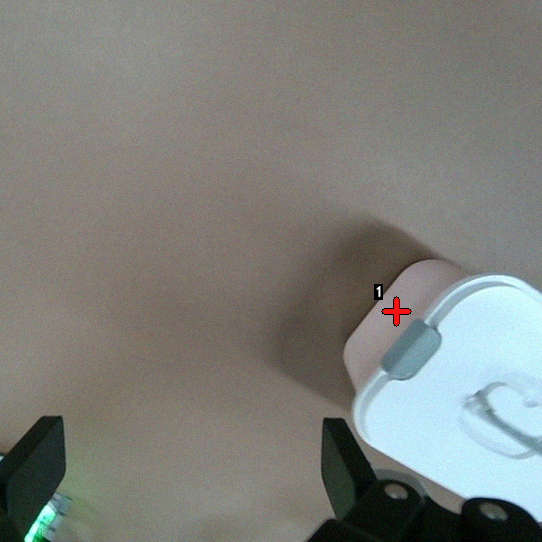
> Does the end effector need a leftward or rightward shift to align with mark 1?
right
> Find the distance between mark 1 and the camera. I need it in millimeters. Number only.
512
